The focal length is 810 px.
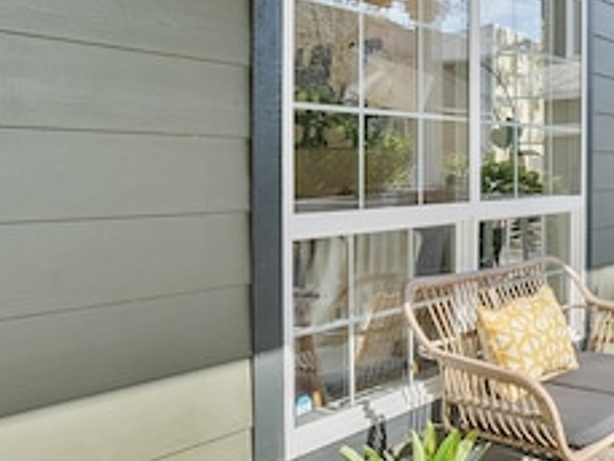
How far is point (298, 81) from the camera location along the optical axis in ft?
7.99

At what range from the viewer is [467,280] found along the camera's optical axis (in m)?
3.06

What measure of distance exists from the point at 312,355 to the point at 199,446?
52 centimetres

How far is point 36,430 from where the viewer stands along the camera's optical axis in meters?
1.90

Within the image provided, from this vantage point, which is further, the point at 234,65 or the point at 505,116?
the point at 505,116

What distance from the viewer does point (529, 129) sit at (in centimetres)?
358

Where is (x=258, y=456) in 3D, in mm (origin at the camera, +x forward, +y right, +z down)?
(2356, -117, 623)

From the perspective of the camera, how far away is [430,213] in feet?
9.95

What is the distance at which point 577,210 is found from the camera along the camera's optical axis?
12.9 feet

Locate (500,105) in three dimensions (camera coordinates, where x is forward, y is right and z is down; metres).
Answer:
(3.38, 0.84, -0.54)

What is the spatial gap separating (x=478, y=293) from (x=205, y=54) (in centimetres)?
155

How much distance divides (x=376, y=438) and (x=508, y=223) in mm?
1202

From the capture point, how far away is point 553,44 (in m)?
3.73

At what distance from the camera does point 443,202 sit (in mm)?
3118

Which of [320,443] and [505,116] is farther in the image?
[505,116]

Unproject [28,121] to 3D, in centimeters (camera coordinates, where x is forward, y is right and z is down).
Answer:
(183, -59, -24)

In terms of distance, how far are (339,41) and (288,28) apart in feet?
0.87

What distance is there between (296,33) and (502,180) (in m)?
1.41

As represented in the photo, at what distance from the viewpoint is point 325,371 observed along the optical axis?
105 inches

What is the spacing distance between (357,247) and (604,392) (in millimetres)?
988
